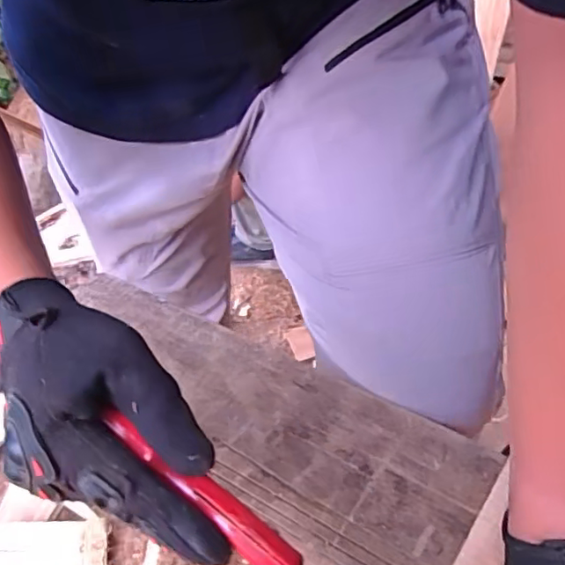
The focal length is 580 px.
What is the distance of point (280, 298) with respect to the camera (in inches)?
56.46

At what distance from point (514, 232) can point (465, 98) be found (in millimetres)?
218

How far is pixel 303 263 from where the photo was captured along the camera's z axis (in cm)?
50.6

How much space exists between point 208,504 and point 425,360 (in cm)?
25.9

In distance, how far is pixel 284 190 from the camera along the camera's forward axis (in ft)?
1.627

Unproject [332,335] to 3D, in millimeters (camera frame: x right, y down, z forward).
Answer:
(39, 48, 501)

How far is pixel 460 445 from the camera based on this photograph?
1.461 ft

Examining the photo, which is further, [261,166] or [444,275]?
[261,166]

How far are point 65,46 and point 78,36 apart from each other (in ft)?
0.079

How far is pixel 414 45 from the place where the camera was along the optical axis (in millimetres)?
455

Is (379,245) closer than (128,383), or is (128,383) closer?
(128,383)

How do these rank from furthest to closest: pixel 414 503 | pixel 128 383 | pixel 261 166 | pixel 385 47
pixel 261 166, pixel 385 47, pixel 414 503, pixel 128 383

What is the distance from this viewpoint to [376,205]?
18.32 inches

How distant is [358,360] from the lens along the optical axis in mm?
482

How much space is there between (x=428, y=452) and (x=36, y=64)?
481 mm

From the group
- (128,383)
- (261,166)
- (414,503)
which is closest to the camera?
(128,383)

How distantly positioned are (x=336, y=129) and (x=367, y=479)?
26.1cm

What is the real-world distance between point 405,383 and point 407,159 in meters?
0.170

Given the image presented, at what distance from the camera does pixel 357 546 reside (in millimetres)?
383

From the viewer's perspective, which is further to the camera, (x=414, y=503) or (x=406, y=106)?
(x=406, y=106)

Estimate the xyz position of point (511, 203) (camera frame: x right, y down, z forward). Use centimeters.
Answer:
(10.1, -3.3, 28.8)

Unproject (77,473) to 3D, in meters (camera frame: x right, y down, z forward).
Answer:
(-0.094, 0.088, 0.247)

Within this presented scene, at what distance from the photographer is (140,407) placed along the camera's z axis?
0.263 metres
